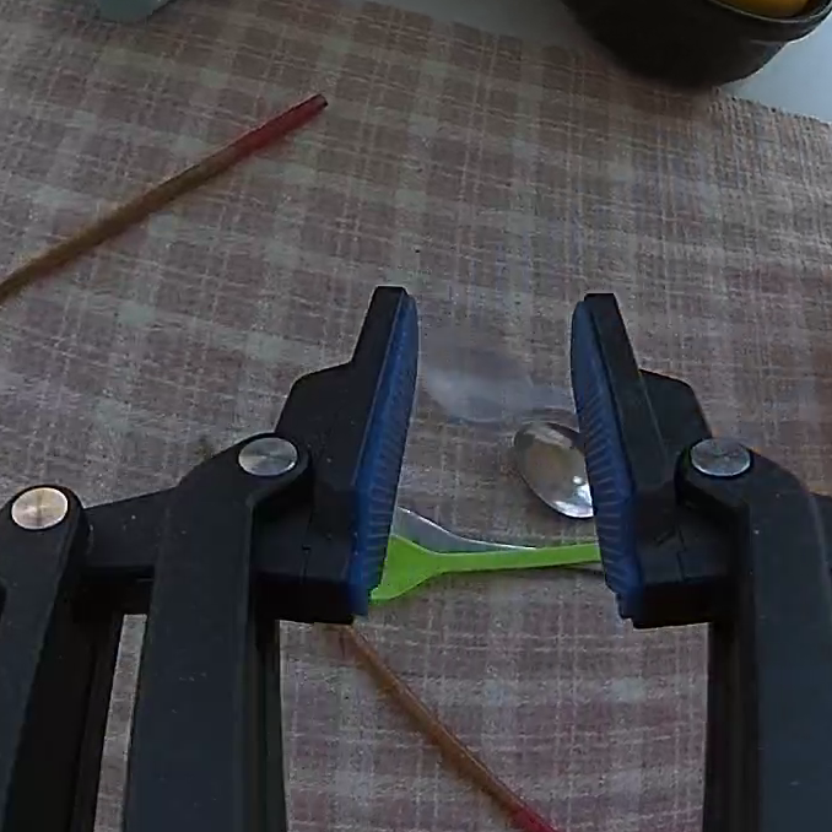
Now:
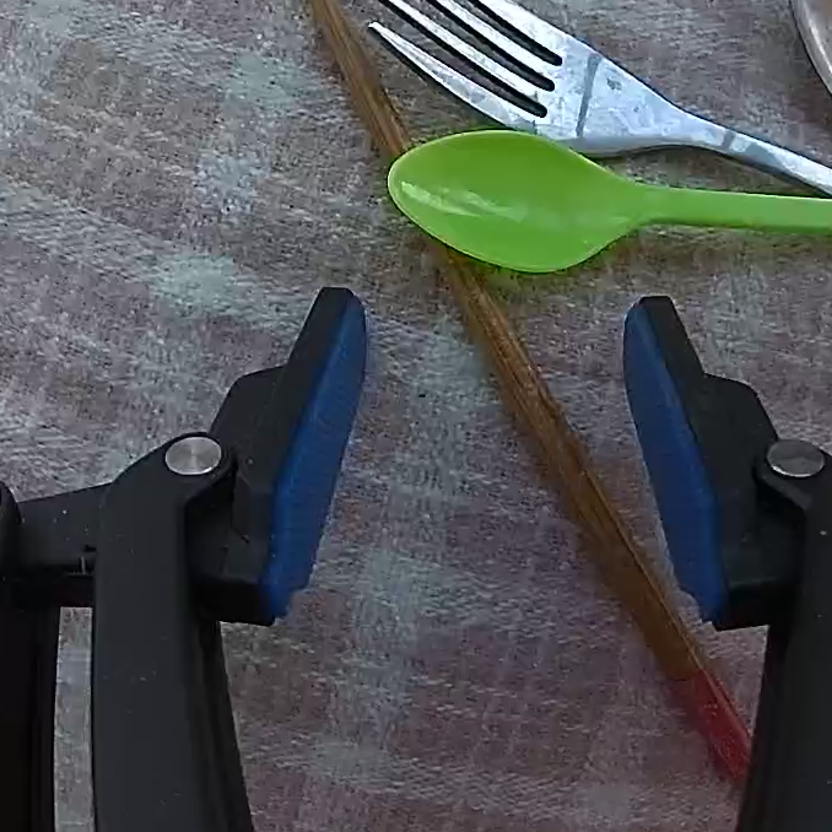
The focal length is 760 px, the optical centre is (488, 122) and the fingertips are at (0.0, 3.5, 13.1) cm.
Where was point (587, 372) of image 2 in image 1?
[428, 675]
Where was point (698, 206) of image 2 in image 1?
[473, 562]
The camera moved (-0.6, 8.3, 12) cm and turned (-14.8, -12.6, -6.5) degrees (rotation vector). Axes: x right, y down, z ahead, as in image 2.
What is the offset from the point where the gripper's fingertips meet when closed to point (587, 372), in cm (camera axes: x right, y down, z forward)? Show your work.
Match in image 1: (428, 675)
Lens distortion: too large to triangulate
Estimated depth ≈ 12.9 cm
Right of the camera ≈ 1.8 cm
Down from the camera ≈ 4.4 cm
Offset = (right, down, depth) - fingertips = (1.8, 4.4, 12.9) - (0.0, 3.5, 13.1) = (1.8, 0.9, -0.2) cm
If I closed now, would that point be between the fingertips? yes
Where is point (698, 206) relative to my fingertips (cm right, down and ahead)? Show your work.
Match in image 1: (473, 562)
Lens distortion: too large to triangulate
Estimated depth ≈ 13.4 cm
Right of the camera = (x - centre x) * depth / focal length = (698 - 488) * 13.4 / 760 = 3.7 cm
Down from the camera = (y - centre y) * depth / focal length = (206 - 122) * 13.4 / 760 = 1.5 cm
Offset = (right, down, depth) - fingertips = (3.7, 1.5, 13.4) - (0.0, 3.5, 13.1) = (3.7, -2.0, 0.3) cm
If I closed now, would that point be between the fingertips? no
